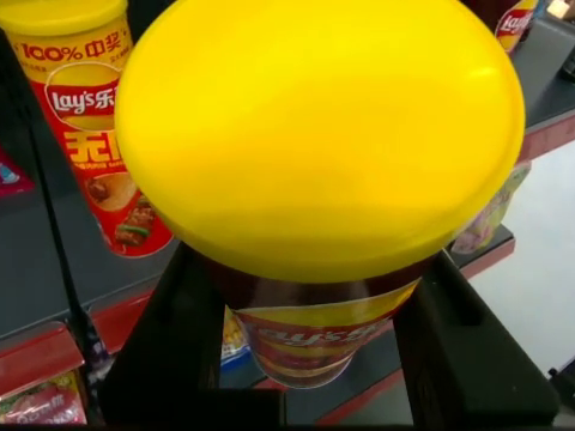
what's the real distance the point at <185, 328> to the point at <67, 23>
Approximately 19.0 cm.

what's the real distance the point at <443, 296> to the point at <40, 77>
Approximately 23.8 cm.

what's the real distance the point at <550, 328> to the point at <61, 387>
Approximately 149.2 cm.

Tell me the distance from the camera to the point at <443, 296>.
Maybe 8.2 cm.

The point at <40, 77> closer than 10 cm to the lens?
Nope.

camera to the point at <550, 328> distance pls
136.9 cm from the camera.

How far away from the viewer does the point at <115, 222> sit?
It's roughly 30.6 cm from the lens.

